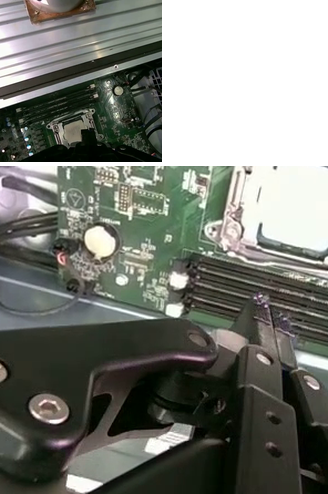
The depth of the cpu at pixel (309,203) is 230 millimetres.
Compared with pixel (226,347), pixel (132,300) is farther from the lens by 174 millimetres.
From the viewpoint of this photo, the motherboard at pixel (138,172) is 258 millimetres away.
